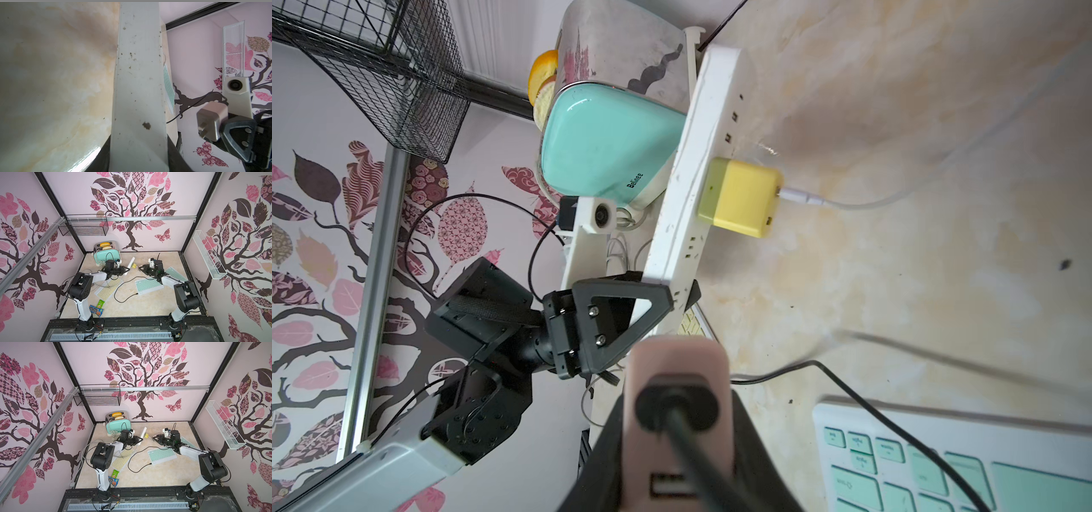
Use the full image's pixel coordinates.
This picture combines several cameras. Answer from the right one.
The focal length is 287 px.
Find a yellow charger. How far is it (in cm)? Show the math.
Location: (743, 196)
Endpoints: (704, 187), (776, 205)
Apparent size = √((776 - 704)² + (205 - 187)²) = 74 px
True size ≈ 4.6 cm
Depth = focal length · true size / apparent size = 287 · 4.6 / 74 = 17.8 cm
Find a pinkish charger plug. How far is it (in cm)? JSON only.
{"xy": [678, 368], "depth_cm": 7.1}
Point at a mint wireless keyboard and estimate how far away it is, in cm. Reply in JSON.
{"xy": [960, 470], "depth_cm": 14.4}
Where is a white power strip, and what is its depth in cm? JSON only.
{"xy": [697, 154], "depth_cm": 18.1}
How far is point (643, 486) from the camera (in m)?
0.06
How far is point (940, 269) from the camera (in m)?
0.16
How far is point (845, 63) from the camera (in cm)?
23.1
